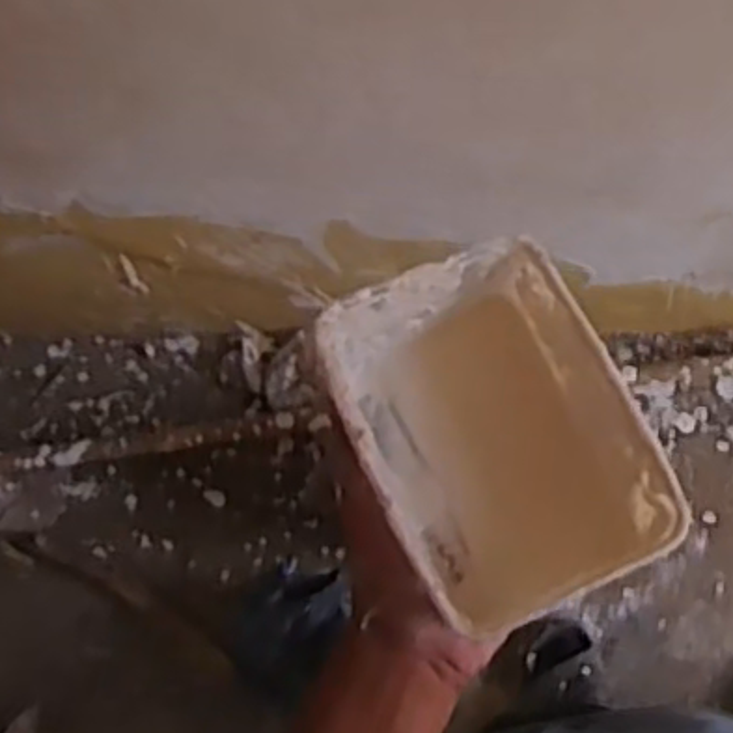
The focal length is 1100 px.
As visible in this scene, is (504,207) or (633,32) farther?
(504,207)

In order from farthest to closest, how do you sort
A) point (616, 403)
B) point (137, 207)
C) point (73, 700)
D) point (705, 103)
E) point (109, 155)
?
point (73, 700) > point (137, 207) > point (109, 155) > point (705, 103) > point (616, 403)

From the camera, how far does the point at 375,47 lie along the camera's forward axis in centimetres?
68.9

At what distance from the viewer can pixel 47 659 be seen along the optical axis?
4.779ft

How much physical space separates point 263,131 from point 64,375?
782mm

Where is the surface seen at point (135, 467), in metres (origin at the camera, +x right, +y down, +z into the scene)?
(-0.295, 0.132, 1.466)

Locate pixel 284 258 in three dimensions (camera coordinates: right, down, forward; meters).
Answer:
(-0.080, -0.109, 1.147)

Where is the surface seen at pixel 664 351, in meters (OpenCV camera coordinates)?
(0.386, -0.020, 1.389)

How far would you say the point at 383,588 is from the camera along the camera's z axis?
19.52 inches

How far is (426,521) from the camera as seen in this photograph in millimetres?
524

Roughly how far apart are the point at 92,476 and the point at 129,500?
5.8cm

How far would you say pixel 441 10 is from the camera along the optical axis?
640 mm

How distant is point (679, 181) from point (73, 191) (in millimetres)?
512

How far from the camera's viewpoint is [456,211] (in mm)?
1007

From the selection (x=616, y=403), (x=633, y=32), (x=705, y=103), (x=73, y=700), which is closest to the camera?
(x=616, y=403)

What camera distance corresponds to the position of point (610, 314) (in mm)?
1254

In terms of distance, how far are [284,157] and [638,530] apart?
491mm

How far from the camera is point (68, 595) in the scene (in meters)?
1.468

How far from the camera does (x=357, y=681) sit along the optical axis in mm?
489

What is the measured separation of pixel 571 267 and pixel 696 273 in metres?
0.138

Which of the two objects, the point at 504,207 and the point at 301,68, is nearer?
the point at 301,68

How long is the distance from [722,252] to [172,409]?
74.6 cm

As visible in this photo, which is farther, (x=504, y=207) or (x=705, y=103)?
(x=504, y=207)
